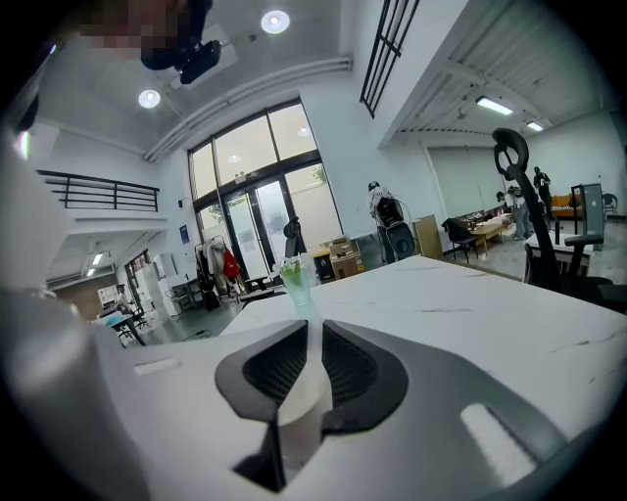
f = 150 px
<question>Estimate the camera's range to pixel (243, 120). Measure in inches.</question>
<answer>114.5in.</answer>
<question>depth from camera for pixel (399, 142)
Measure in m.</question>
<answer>2.445m.</answer>
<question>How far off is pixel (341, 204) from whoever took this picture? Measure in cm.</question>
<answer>279.2cm.</answer>
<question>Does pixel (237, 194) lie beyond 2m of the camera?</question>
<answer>Yes.</answer>
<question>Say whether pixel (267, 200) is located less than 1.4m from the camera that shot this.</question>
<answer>No.</answer>
